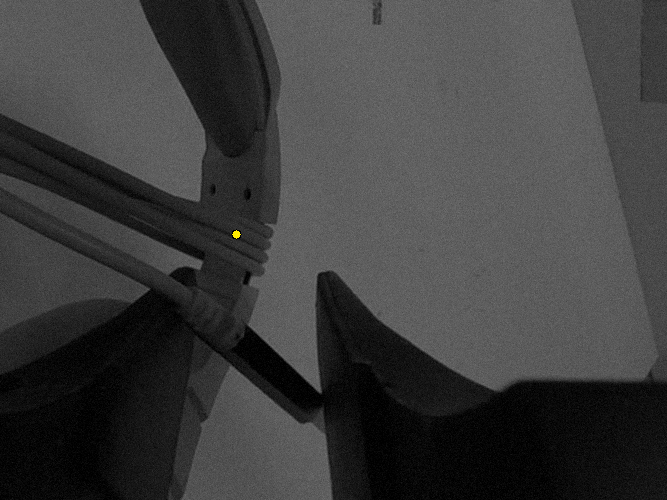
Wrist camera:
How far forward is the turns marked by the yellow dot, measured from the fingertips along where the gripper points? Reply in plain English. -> Still 22 mm.
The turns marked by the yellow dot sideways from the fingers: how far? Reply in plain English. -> 6 mm to the left, approximately.
